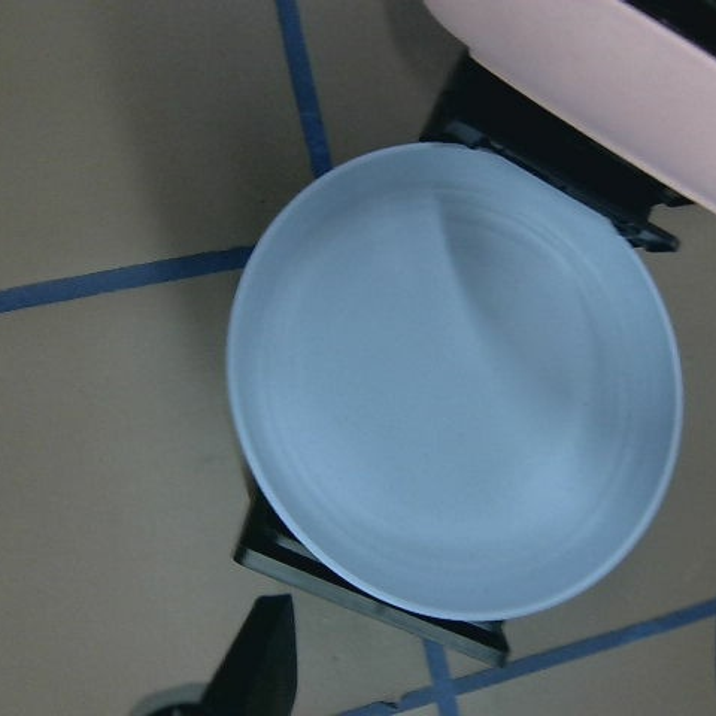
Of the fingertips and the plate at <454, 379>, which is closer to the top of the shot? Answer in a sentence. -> The plate at <454, 379> is closer to the top edge than the fingertips.
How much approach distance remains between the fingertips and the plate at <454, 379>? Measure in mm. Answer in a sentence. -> In the pointing direction, the distance still to close between the jaws and the plate at <454, 379> is 169 millimetres.
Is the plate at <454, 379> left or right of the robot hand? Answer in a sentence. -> For alignment with the plate at <454, 379>, the direction of travel is left.
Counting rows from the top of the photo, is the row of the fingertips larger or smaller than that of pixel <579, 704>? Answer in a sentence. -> The row number is smaller for the fingertips.
